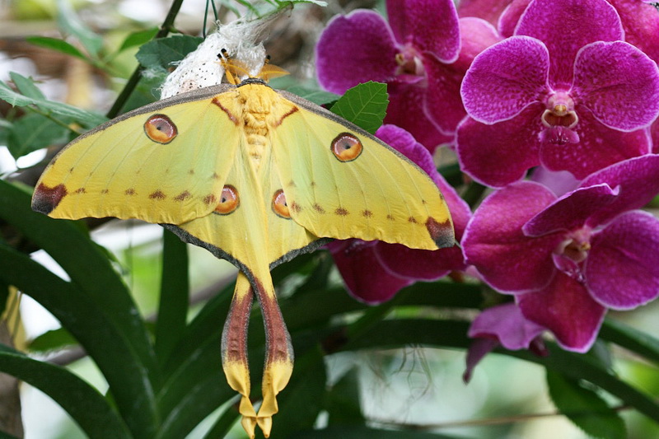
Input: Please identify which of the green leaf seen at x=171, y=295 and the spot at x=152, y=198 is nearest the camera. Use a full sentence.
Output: Between the green leaf seen at x=171, y=295 and the spot at x=152, y=198, the one that comes first in depth is the spot at x=152, y=198.
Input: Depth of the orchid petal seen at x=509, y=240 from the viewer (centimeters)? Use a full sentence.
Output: From where the picture was taken, the orchid petal seen at x=509, y=240 is about 41.0cm away.
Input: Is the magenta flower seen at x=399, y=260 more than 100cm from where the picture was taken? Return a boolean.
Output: False
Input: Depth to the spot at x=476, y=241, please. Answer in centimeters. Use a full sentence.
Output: The spot at x=476, y=241 has a depth from the camera of 40.2cm.
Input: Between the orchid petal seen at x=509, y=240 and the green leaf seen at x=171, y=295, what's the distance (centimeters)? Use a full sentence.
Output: The real-world distance between the orchid petal seen at x=509, y=240 and the green leaf seen at x=171, y=295 is approximately 16.6cm.
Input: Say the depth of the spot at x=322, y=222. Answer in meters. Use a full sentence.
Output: The distance from the camera to the spot at x=322, y=222 is 0.367m.
